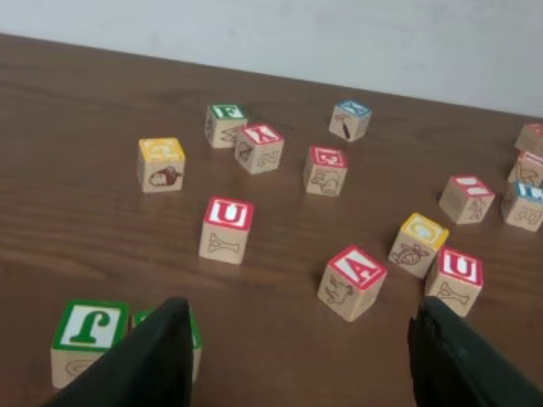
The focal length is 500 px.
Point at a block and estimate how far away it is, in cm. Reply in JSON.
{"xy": [92, 326], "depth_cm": 24.0}
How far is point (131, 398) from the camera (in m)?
0.06
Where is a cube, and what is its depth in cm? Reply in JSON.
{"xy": [455, 281], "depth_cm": 32.7}
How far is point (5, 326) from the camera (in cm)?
26.2
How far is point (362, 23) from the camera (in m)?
0.60
